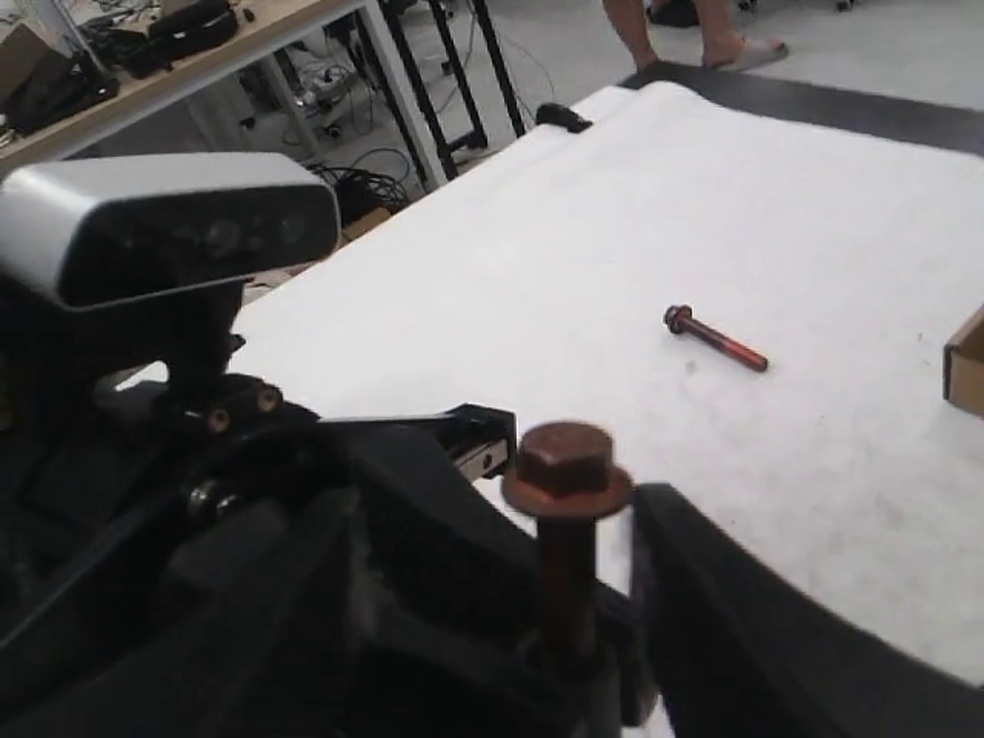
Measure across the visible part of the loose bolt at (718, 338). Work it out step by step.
Real size ≈ 7.4 cm
Endpoints: (665, 312), (767, 363)
Size in the image = √((767 - 665)² + (363 - 312)²) = 114 px
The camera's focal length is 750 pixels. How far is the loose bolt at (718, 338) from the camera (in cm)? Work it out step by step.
Distance from the camera = focal length × real size / size in the image = 750 × 7.4 / 114 = 48.7 cm
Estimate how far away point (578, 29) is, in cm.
323.9
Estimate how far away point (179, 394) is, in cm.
17.9
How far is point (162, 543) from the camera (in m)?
0.149
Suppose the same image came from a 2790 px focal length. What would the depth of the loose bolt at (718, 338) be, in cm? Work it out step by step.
Distance from the camera = focal length × real size / size in the image = 2790 × 7.4 / 114 = 181.1 cm
